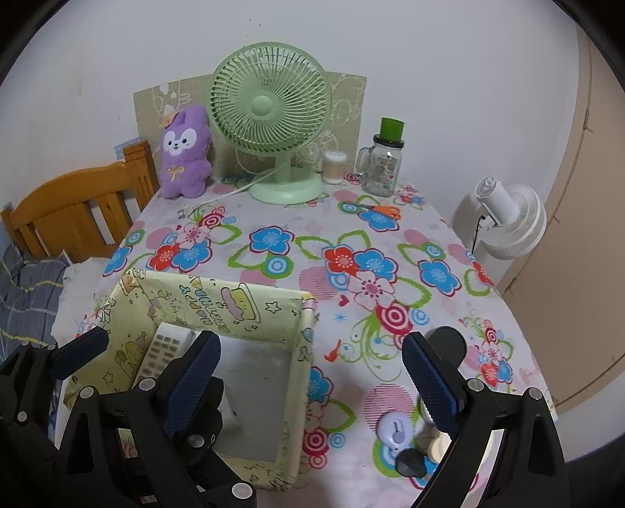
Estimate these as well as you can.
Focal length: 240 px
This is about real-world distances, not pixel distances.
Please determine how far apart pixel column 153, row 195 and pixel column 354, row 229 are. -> Approximately 53.2cm
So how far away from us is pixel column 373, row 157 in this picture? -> Approximately 48.9cm
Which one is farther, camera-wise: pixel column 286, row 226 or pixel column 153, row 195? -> Pixel column 153, row 195
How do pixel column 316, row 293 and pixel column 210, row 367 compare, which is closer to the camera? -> Pixel column 210, row 367
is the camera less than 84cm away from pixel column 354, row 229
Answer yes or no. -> Yes
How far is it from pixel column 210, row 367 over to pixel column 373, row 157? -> Approximately 52.4cm
